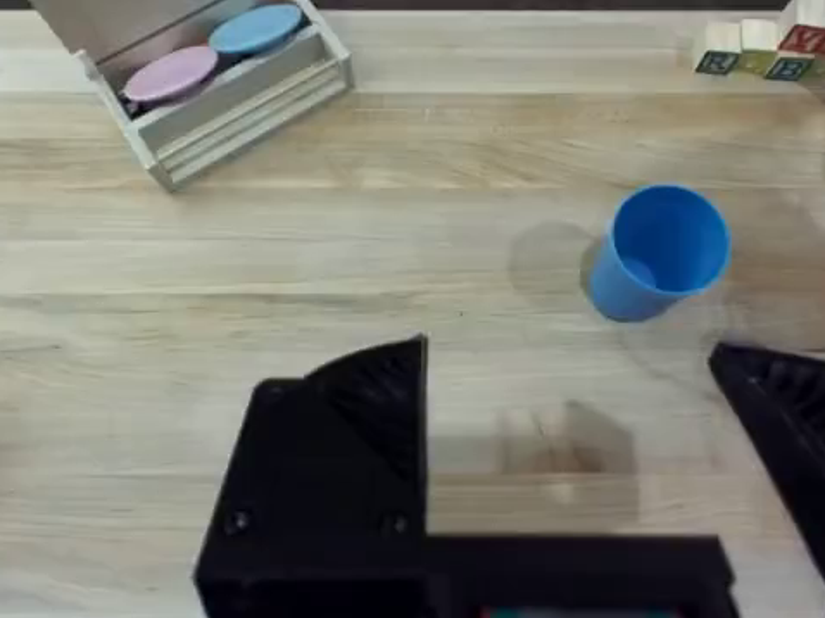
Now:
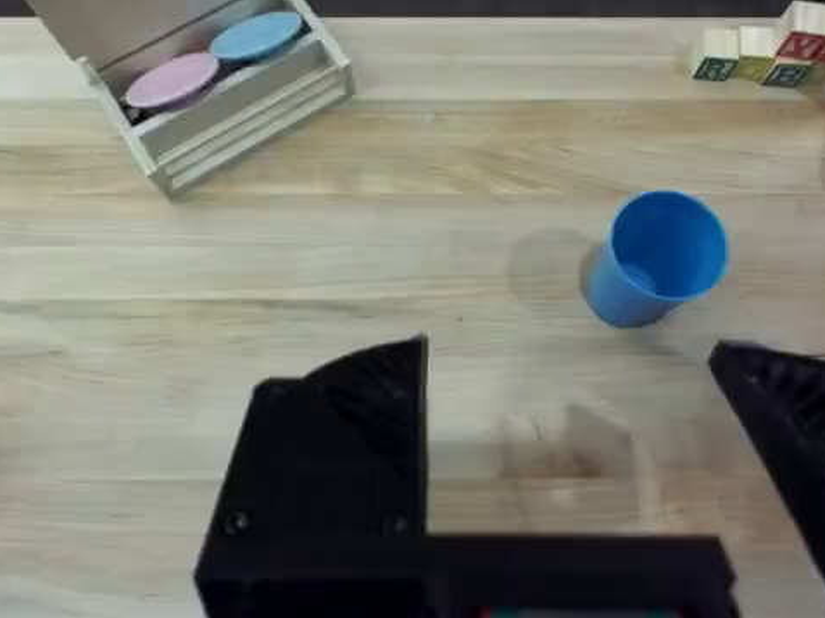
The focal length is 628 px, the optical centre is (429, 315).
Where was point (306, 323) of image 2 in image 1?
[306, 318]
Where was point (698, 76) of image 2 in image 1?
[700, 70]
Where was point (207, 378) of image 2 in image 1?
[208, 373]
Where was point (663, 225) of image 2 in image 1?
[665, 220]
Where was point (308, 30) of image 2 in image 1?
[307, 23]
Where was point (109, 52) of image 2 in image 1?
[108, 45]
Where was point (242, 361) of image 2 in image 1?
[242, 356]
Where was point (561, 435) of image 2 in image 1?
[562, 431]
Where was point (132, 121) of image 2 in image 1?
[130, 115]
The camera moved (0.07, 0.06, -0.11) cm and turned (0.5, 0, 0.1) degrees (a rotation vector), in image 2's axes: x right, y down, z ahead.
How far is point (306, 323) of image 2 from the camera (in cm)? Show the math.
Same point in image 1: (306, 318)
Lens distortion: small
Corrected for the turn = (306, 318) rotated by (-0.5, 0, -0.1) degrees = (306, 324)
Shift in y = 324 - 323 = 1 px, too small to triangulate
Estimated depth ~ 49.6 cm
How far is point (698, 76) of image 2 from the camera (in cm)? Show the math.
Same point in image 1: (700, 70)
Lens distortion: small
Corrected for the turn = (700, 70) rotated by (-0.5, 0, -0.1) degrees = (699, 76)
Shift in x = 699 - 698 = 1 px, too small to triangulate
Estimated depth ~ 55.1 cm
